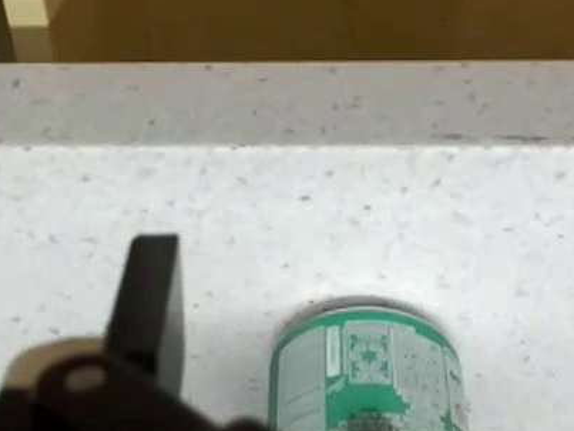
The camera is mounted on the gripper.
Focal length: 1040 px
<question>The spot at pixel [235, 348] is how far from the camera?
Options: 31 centimeters | 22 centimeters</question>
<answer>31 centimeters</answer>
<question>Can you tell if the spot at pixel [97, 66] is more than 49 centimeters away from the camera?
Options: Yes | No</question>
<answer>No</answer>
<question>What's the distance to the spot at pixel [494, 223] from the camera position?
Options: 28 centimeters | 19 centimeters | 8 centimeters | 13 centimeters</question>
<answer>28 centimeters</answer>
<question>How far is the spot at pixel [165, 377] away from the spot at pixel [235, 348]?
Options: 9 centimeters | 18 centimeters</question>
<answer>18 centimeters</answer>
<question>Work out which of the spot at pixel [202, 129] and the spot at pixel [165, 377] is closer to the camera.
Options: the spot at pixel [202, 129] | the spot at pixel [165, 377]</question>
<answer>the spot at pixel [165, 377]</answer>
<question>Find the distance between the spot at pixel [550, 39] and the camera.
Options: 20 centimeters | 10 centimeters | 41 centimeters | 5 centimeters</question>
<answer>41 centimeters</answer>
<question>Between the spot at pixel [97, 66] and the spot at pixel [202, 129], what's the distance?
Options: 4 centimeters | 6 centimeters</question>
<answer>4 centimeters</answer>
